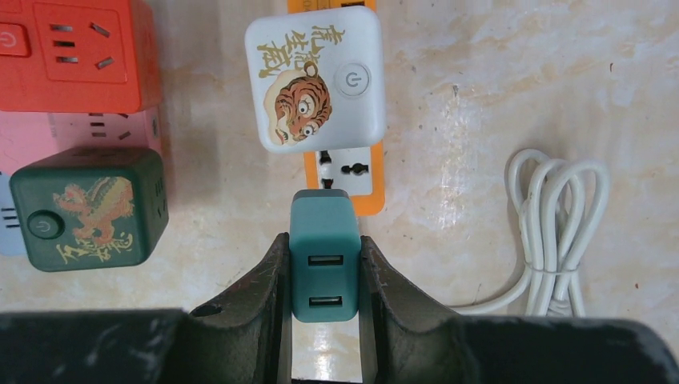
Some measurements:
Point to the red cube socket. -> (76, 52)
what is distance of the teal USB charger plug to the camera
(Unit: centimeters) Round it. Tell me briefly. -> I'd say 12 cm.
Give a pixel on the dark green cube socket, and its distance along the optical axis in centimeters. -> (86, 210), 17 cm
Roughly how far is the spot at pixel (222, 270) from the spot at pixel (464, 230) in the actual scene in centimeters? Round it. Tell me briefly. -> roughly 19 cm
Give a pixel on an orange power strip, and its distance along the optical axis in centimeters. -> (344, 172), 22 cm
